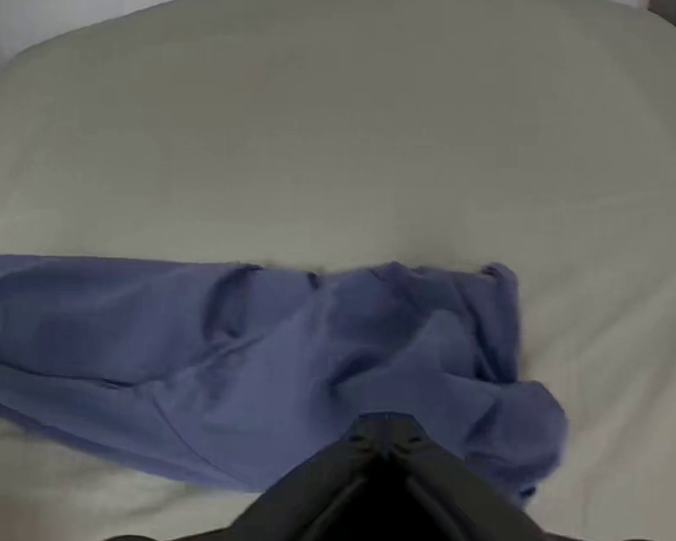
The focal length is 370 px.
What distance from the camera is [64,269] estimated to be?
0.28 m

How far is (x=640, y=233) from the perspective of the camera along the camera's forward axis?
236 mm

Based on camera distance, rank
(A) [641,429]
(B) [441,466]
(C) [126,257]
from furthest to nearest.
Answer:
(C) [126,257] > (A) [641,429] > (B) [441,466]

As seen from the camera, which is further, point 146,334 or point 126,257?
point 126,257

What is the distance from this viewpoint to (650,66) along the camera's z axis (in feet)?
1.19

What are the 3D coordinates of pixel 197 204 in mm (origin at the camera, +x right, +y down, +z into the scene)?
(-123, -55, 308)

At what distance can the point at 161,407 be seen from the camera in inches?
8.45

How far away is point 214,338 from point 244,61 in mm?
385

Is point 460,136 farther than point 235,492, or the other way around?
point 460,136

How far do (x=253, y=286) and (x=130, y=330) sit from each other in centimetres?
10.1

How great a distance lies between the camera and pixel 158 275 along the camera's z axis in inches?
10.64

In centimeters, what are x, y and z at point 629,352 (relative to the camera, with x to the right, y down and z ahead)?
(19.4, 5.9, 19.6)

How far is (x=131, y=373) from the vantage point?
23.6cm

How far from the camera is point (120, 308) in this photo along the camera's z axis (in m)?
0.26

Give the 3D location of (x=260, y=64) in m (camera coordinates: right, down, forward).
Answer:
(-0.108, -0.262, 0.431)

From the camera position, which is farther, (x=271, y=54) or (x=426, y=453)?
(x=271, y=54)

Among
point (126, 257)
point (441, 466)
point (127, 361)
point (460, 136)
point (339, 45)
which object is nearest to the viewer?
point (441, 466)

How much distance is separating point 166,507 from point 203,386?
3.25 inches

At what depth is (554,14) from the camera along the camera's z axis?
1.581 ft

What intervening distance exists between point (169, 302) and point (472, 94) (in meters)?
0.35

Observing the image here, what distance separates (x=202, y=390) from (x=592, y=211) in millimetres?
319

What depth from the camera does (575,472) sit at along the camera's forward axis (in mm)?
168

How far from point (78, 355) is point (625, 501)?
388 mm
